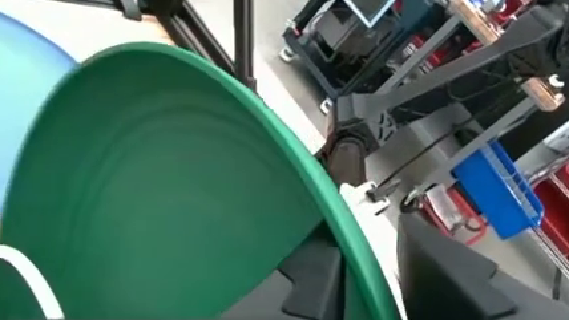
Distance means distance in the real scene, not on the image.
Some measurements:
Going straight from the spot at (64, 276) to the spot at (290, 262) covers 16 centimetres.
The depth of the spot at (64, 276) is 20 centimetres.
Along the optical axis, the spot at (485, 225) is offset behind the spot at (290, 262) by 228 centimetres.
The spot at (492, 243) and the spot at (485, 225) are 57 centimetres apart.
Comparing the spot at (85, 1) and the spot at (375, 178), the more distant object is the spot at (375, 178).
The distance between the camera and the spot at (492, 243) comes out to 281 centimetres.
In the real scene, the spot at (520, 51) and the spot at (375, 178) are separated by 192 centimetres, point to point.
By my estimate, the spot at (520, 51) is 45 centimetres from the camera.
